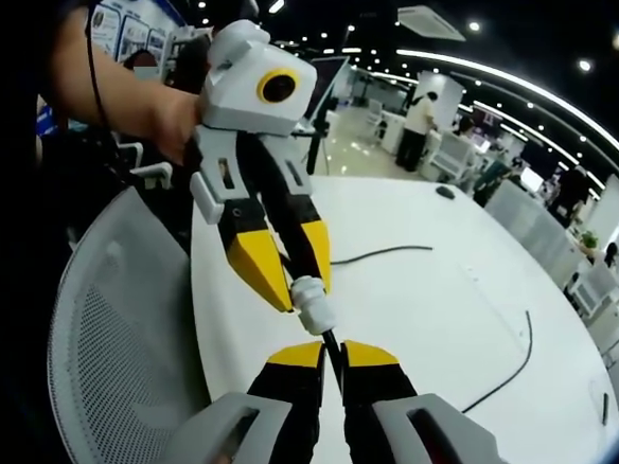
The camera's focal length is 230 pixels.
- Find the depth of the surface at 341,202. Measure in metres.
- 0.603 metres.
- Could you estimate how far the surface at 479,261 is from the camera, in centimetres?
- 52.0 centimetres, roughly.
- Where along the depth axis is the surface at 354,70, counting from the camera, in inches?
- That's 185.5 inches.
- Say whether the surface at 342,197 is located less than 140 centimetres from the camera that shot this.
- Yes
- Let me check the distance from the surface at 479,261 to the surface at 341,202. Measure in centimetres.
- About 45.1 centimetres apart.
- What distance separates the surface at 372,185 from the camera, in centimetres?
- It's 73.9 centimetres away.
